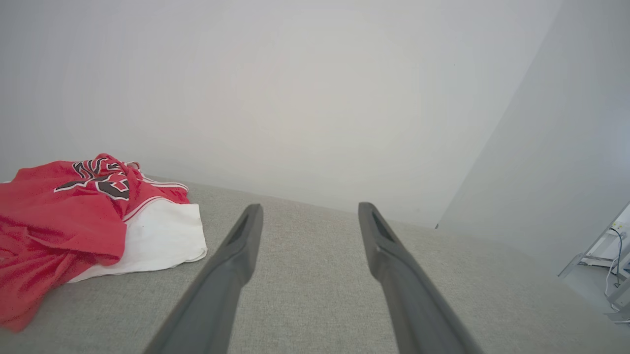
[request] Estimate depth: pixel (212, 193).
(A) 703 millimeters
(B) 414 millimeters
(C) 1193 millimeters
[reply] (B) 414 millimeters
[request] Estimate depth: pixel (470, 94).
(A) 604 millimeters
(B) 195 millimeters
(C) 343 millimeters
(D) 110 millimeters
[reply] (A) 604 millimeters
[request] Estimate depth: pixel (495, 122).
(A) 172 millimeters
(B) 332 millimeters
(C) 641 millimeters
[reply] (C) 641 millimeters
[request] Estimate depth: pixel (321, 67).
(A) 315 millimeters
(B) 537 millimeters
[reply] (B) 537 millimeters
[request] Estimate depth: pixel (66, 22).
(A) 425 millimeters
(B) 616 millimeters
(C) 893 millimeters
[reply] (A) 425 millimeters
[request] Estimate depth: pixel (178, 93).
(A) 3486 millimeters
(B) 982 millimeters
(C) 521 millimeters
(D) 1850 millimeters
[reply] (C) 521 millimeters
